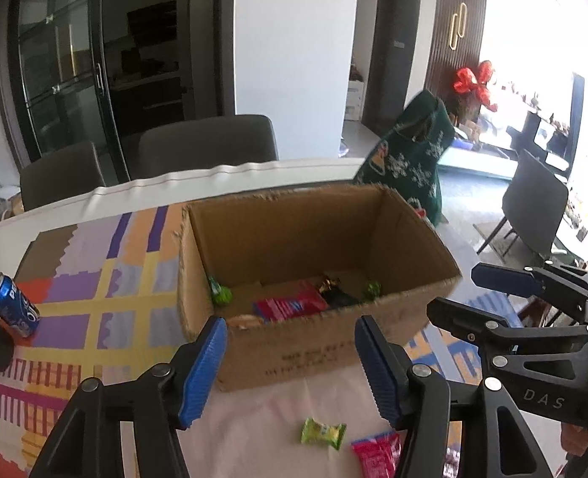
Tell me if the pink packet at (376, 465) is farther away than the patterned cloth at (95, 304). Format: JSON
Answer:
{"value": false}
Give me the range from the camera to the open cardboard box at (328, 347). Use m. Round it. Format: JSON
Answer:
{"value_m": 0.20}
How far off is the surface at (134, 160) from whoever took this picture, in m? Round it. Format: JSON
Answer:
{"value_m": 2.23}
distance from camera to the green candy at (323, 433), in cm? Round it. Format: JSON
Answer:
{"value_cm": 21}
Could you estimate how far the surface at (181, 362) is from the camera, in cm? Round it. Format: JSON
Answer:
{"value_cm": 8}
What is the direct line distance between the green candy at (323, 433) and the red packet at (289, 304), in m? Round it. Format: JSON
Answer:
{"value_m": 0.15}
